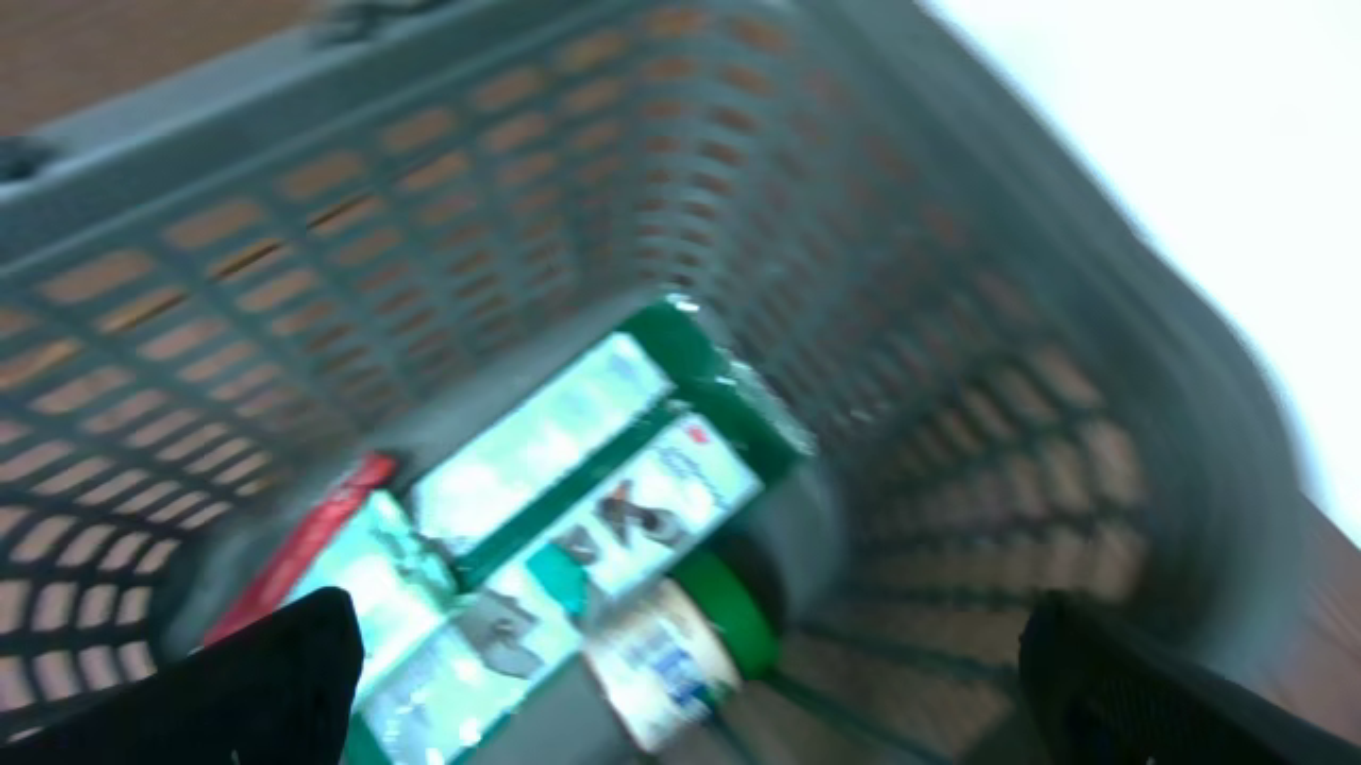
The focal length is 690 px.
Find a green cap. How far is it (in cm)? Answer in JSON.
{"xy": [702, 574], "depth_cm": 36.0}
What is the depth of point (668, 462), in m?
0.41
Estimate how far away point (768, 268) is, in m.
0.36
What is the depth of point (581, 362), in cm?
42.7
